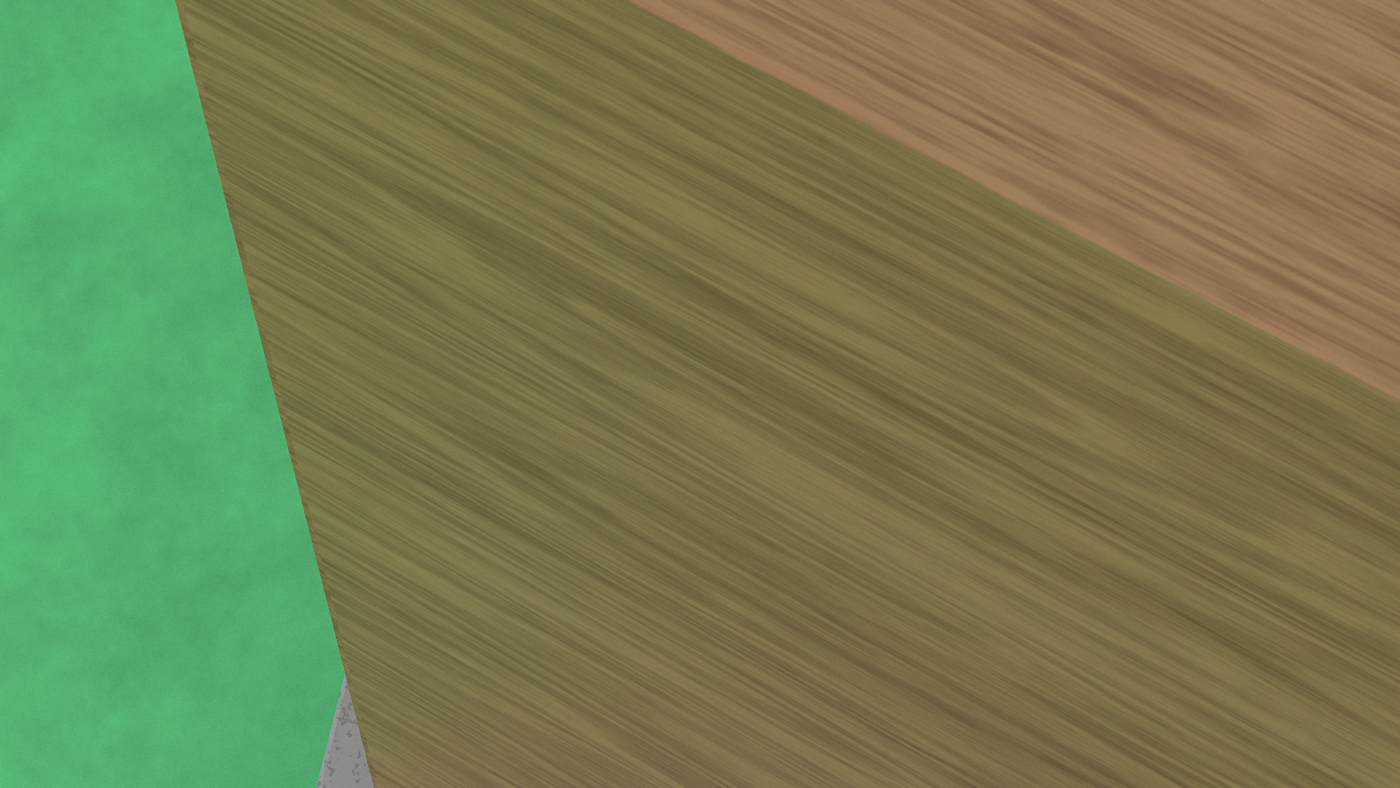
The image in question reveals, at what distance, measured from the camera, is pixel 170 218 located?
6.590ft

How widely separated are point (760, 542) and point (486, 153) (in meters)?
0.131

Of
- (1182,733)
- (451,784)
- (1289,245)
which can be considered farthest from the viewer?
(451,784)

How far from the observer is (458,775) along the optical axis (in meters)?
1.043

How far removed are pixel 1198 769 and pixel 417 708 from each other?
35.3cm

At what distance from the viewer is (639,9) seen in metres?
0.585

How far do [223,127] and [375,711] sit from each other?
1.133 feet

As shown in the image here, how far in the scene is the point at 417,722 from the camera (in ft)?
3.350

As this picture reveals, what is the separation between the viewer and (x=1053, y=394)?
2.015 ft

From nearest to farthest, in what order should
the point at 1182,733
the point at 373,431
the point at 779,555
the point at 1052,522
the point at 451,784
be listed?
the point at 1052,522, the point at 1182,733, the point at 779,555, the point at 373,431, the point at 451,784

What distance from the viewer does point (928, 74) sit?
578 mm

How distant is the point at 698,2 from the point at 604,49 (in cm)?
2.7

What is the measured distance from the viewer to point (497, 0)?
2.007 ft

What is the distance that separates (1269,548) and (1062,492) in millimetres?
47

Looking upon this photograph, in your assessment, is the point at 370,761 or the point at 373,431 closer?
the point at 373,431

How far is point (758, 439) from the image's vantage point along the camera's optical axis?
0.706 meters

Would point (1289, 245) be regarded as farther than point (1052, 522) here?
No

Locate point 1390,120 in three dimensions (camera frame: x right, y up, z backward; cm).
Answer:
(12.1, 4.8, -57.3)

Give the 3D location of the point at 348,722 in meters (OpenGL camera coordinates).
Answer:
(-0.125, -0.117, -1.169)

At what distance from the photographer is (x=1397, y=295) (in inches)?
21.94

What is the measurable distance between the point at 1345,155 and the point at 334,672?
1356mm

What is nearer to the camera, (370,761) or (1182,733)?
(1182,733)

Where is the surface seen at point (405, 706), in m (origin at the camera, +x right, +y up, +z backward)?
(-0.091, -0.097, -1.014)
